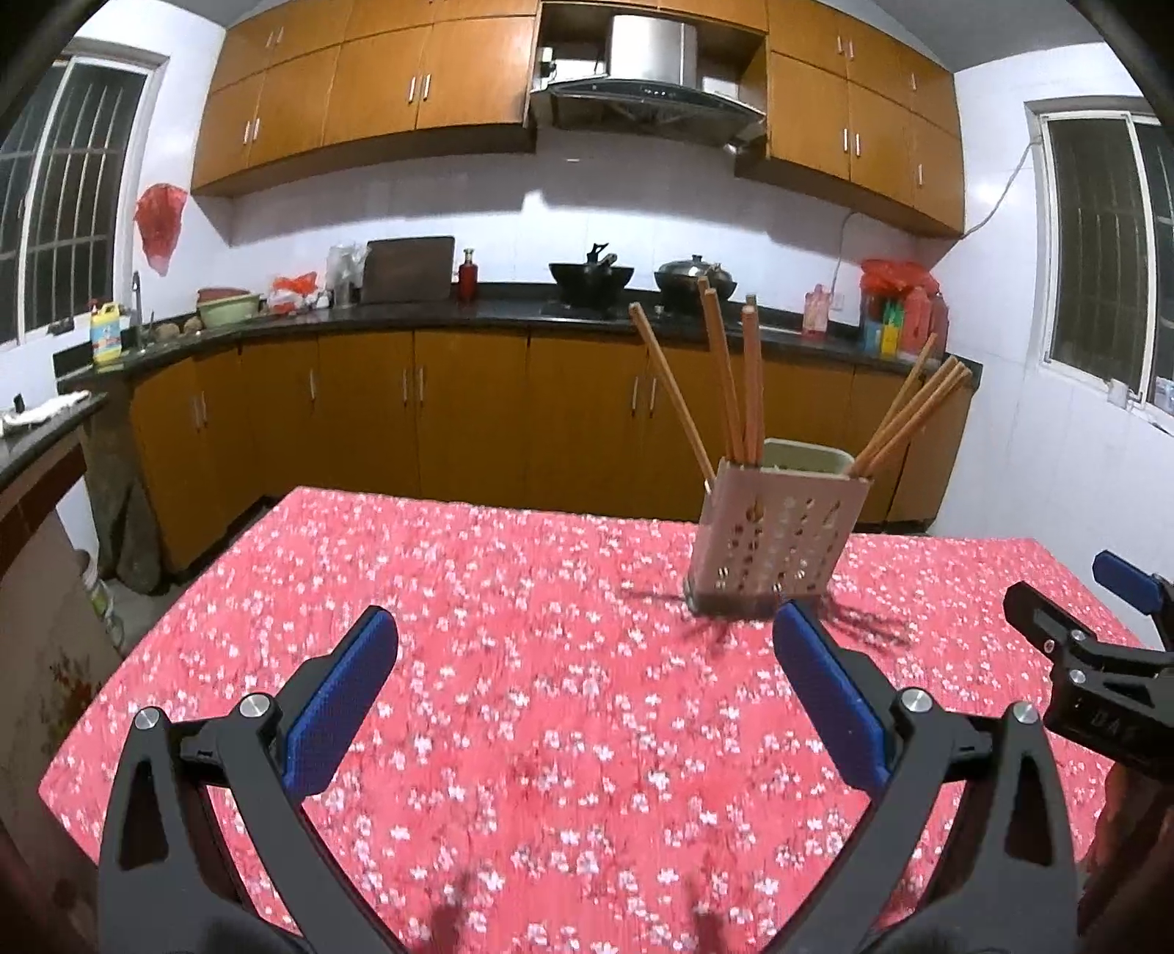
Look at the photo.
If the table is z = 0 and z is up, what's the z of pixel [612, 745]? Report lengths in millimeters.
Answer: Roughly 0 mm.
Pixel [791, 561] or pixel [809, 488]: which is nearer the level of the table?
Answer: Pixel [791, 561].
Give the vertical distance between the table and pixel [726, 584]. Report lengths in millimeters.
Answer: Roughly 32 mm.
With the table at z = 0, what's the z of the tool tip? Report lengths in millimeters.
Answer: Roughly 171 mm.
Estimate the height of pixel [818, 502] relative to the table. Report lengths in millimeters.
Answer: Roughly 118 mm.
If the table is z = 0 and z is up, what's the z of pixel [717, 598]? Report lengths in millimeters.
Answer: Roughly 15 mm.
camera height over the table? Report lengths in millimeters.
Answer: Roughly 257 mm.
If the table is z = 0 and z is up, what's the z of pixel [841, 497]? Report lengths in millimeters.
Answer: Roughly 124 mm.
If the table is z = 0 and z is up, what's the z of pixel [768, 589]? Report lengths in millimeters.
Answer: Roughly 28 mm.
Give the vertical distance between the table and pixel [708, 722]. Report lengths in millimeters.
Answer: Roughly 0 mm.
